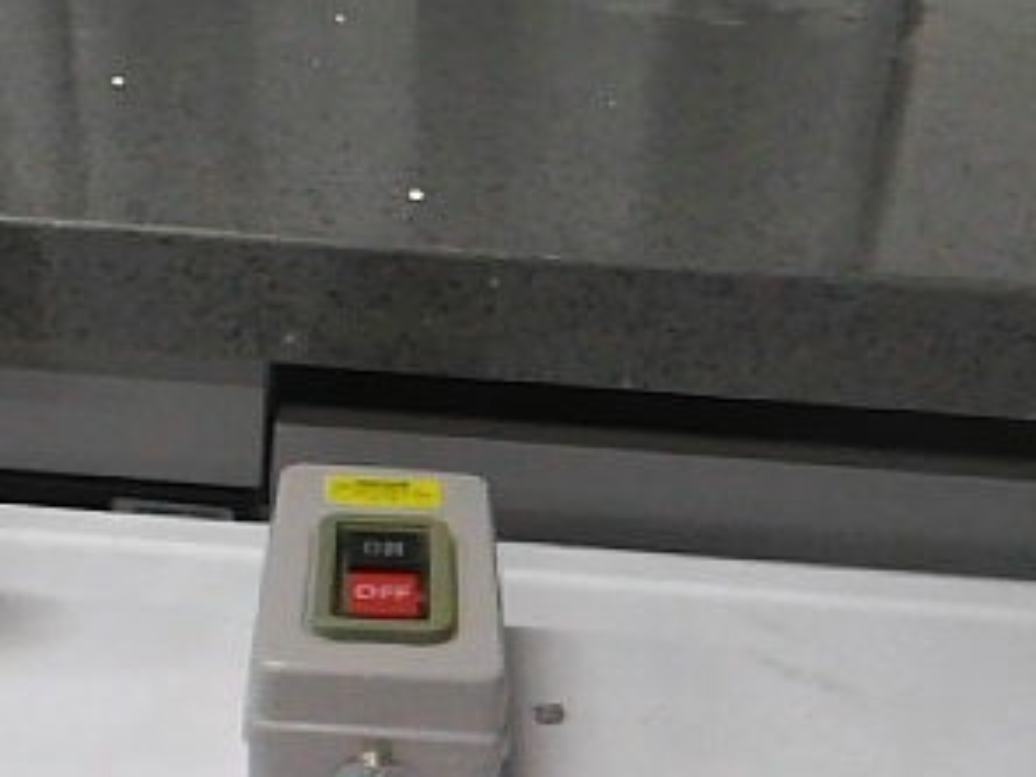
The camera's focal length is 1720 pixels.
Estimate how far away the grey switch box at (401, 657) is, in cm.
38.5
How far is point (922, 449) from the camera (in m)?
0.518
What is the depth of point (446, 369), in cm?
50.2
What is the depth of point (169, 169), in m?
0.546
